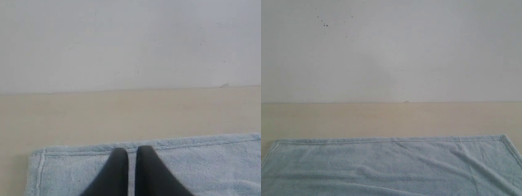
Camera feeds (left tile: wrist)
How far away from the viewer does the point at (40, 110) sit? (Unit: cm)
61.7 cm
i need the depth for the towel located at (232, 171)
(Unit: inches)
17.6 in
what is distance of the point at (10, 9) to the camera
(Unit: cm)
59.7 cm
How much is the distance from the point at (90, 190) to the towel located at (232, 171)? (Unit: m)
0.407 m
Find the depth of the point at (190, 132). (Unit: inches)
21.7 in
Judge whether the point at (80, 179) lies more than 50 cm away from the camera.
no
